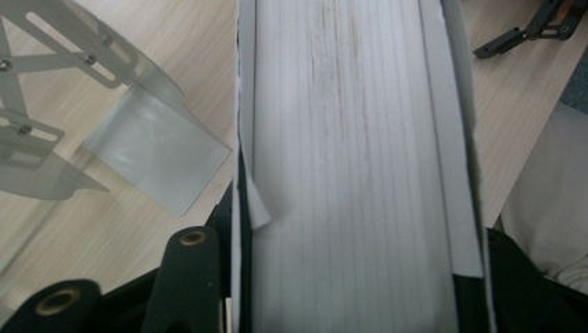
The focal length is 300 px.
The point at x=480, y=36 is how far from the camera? Approximately 32.0 cm.
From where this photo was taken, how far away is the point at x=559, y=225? 37.4 cm from the camera.
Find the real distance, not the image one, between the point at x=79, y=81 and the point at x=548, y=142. approx 56.7 cm
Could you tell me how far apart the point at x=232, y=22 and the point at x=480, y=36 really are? I get 27.0 cm.
